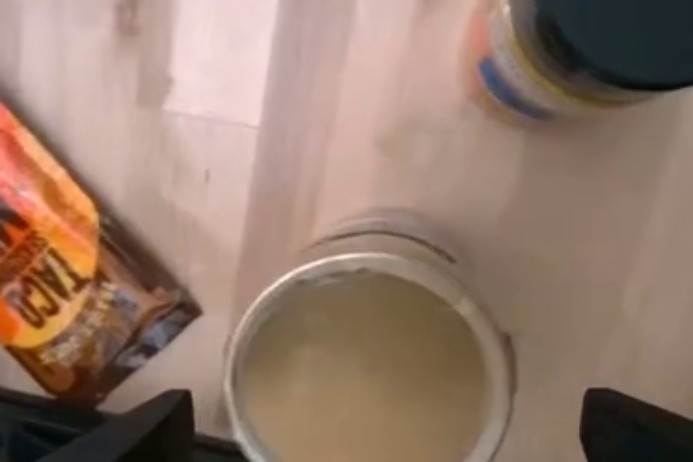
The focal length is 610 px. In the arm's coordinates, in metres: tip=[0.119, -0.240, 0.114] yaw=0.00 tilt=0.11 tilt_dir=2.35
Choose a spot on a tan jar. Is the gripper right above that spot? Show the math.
Tan jar: at (367, 384)
Spot straight below the gripper: (382, 393)
Offset right in the image ≈ -0.003 m
Offset up in the image ≈ 0.002 m
Image right, in the arm's axes = (cos(yaw), sin(yaw)) = (cos(0.00), sin(0.00)) = (1.000, 0.000)
Image up, in the arm's axes = (-sin(yaw), cos(yaw)) = (0.000, 1.000)
Move = offset right × image right + offset up × image up = -0.003 × (1.000, 0.000) + 0.002 × (0.000, 1.000) = (-0.003, 0.002) m
New position = tip + move = (0.119, -0.240) + (-0.003, 0.002) = (0.116, -0.238) m
Distance to move = √((-0.003)² + 0.002²) = 0.004 m
Lined up (within 0.02 m)? 0.004 < 0.02, so yes
